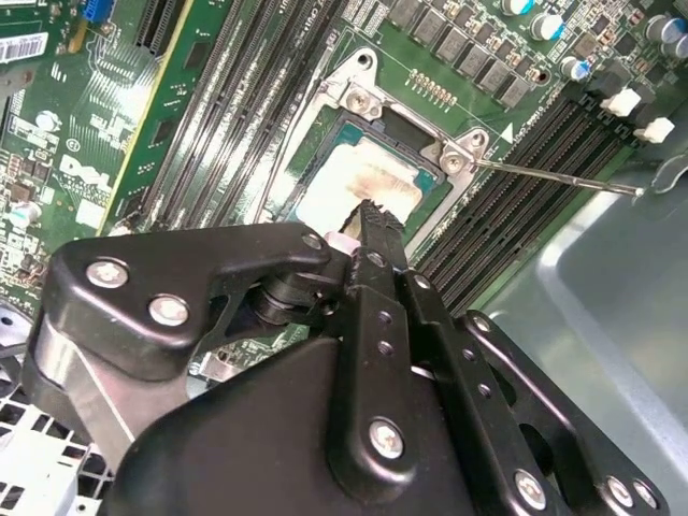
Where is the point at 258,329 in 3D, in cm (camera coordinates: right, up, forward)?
(-2.1, -1.8, 10.6)

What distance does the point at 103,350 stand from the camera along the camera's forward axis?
6.5 cm

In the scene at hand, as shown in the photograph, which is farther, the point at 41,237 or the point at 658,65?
the point at 41,237

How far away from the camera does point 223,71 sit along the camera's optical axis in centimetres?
15.5

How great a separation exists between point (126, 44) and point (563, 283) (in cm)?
20.1

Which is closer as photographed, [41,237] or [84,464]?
[41,237]

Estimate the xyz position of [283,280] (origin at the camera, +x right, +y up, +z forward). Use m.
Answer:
(-0.014, -0.006, 0.105)

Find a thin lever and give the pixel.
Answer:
[559, 178]

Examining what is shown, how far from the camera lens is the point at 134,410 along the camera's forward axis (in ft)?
0.202

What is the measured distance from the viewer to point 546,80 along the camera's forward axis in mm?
163

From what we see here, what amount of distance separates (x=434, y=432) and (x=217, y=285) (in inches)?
1.96

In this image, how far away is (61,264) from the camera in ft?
0.215

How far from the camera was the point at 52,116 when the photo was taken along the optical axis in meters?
0.162

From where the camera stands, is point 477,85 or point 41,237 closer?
point 477,85

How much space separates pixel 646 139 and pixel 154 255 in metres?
0.179

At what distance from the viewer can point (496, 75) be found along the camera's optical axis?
0.155 meters

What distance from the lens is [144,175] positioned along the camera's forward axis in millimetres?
161

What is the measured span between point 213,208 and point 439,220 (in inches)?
3.94
